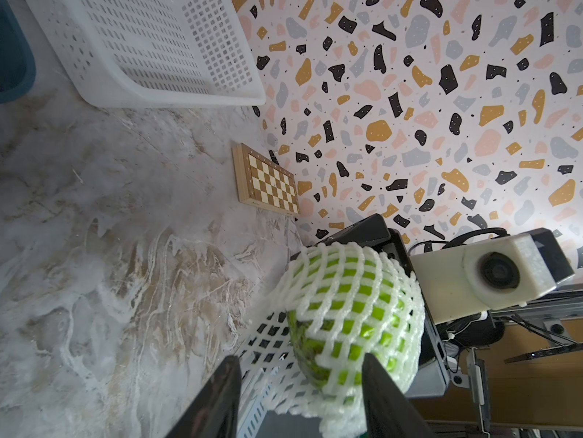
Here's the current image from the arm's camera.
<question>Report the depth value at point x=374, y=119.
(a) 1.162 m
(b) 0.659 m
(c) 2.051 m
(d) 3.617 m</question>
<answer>(b) 0.659 m</answer>
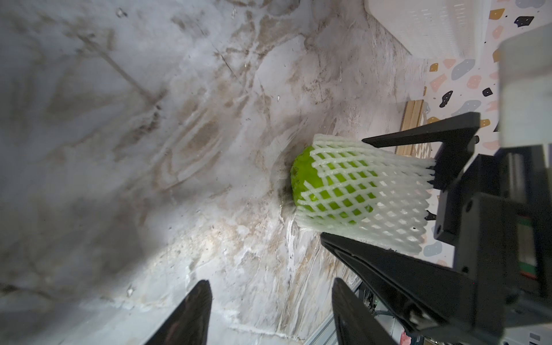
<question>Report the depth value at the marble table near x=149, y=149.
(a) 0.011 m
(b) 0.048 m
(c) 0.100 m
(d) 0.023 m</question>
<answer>(c) 0.100 m</answer>
